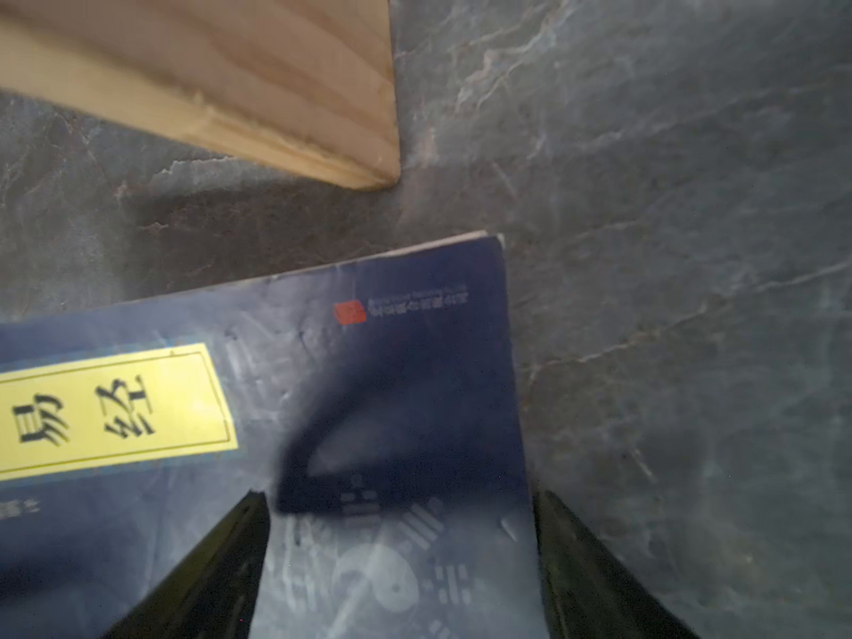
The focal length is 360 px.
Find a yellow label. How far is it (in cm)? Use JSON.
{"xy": [134, 407], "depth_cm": 10.0}
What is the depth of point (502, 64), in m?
0.089
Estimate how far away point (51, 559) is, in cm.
11.1
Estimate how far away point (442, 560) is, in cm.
9.5
